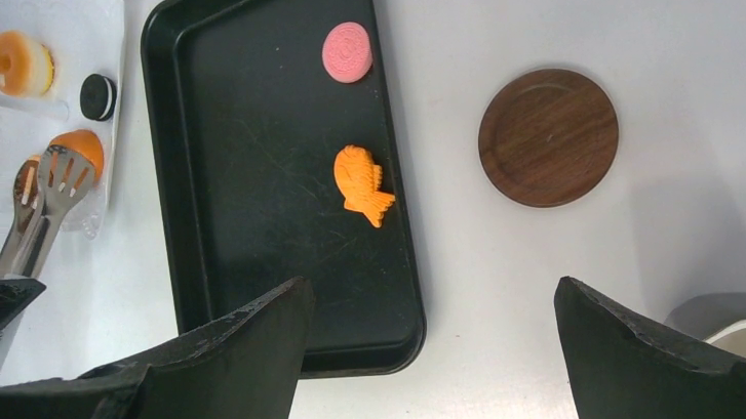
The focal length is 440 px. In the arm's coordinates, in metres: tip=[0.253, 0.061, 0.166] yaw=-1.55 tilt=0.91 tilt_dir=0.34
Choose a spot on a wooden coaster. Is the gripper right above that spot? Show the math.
Wooden coaster: at (548, 137)
Going straight down, the gripper lands at: (524, 250)
Offset right in the picture ~ 0.016 m
Offset up in the picture ~ 0.074 m
Picture right, in the arm's axes = (cos(yaw), sin(yaw)) = (cos(-1.55), sin(-1.55)) = (0.021, -1.000)
Picture up, in the arm's axes = (-sin(yaw), cos(yaw)) = (1.000, 0.021)
Move = offset right * picture right + offset up * picture up = 0.016 * (0.021, -1.000) + 0.074 * (1.000, 0.021) = (0.074, -0.014) m
New position = tip + move = (0.253, 0.061) + (0.074, -0.014) = (0.327, 0.047) m
Distance to move = sqrt(0.074**2 + (-0.014)**2) = 0.075 m
Lined up (within 0.02 m)? 0.075 >= 0.02, so no
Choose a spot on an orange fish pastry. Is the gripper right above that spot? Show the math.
Orange fish pastry: at (364, 184)
Going straight down, the gripper lands at: (524, 250)
Offset right in the picture ~ -0.114 m
Offset up in the picture ~ 0.046 m
Picture right, in the arm's axes = (cos(yaw), sin(yaw)) = (cos(-1.55), sin(-1.55)) = (0.021, -1.000)
Picture up, in the arm's axes = (-sin(yaw), cos(yaw)) = (1.000, 0.021)
Move = offset right * picture right + offset up * picture up = -0.114 * (0.021, -1.000) + 0.046 * (1.000, 0.021) = (0.044, 0.115) m
New position = tip + move = (0.253, 0.061) + (0.044, 0.115) = (0.297, 0.176) m
Distance to move = sqrt(0.044**2 + 0.115**2) = 0.123 m
Lined up (within 0.02 m)? 0.123 >= 0.02, so no
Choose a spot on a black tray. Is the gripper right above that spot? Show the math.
Black tray: at (246, 245)
Going straight down, the gripper lands at: (524, 250)
Offset right in the picture ~ -0.242 m
Offset up in the picture ~ -0.002 m
Picture right, in the arm's axes = (cos(yaw), sin(yaw)) = (cos(-1.55), sin(-1.55)) = (0.021, -1.000)
Picture up, in the arm's axes = (-sin(yaw), cos(yaw)) = (1.000, 0.021)
Move = offset right * picture right + offset up * picture up = -0.242 * (0.021, -1.000) + (-0.002) * (1.000, 0.021) = (-0.007, 0.242) m
New position = tip + move = (0.253, 0.061) + (-0.007, 0.242) = (0.246, 0.303) m
Distance to move = sqrt((-0.007)**2 + 0.242**2) = 0.242 m
Lined up (within 0.02 m)? 0.242 >= 0.02, so no
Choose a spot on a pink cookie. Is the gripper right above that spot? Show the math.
Pink cookie: at (347, 51)
Going straight down, the gripper lands at: (524, 250)
Offset right in the picture ~ -0.134 m
Offset up in the picture ~ 0.149 m
Picture right, in the arm's axes = (cos(yaw), sin(yaw)) = (cos(-1.55), sin(-1.55)) = (0.021, -1.000)
Picture up, in the arm's axes = (-sin(yaw), cos(yaw)) = (1.000, 0.021)
Move = offset right * picture right + offset up * picture up = -0.134 * (0.021, -1.000) + 0.149 * (1.000, 0.021) = (0.146, 0.137) m
New position = tip + move = (0.253, 0.061) + (0.146, 0.137) = (0.399, 0.198) m
Distance to move = sqrt(0.146**2 + 0.137**2) = 0.200 m
Lined up (within 0.02 m)? 0.200 >= 0.02, so no
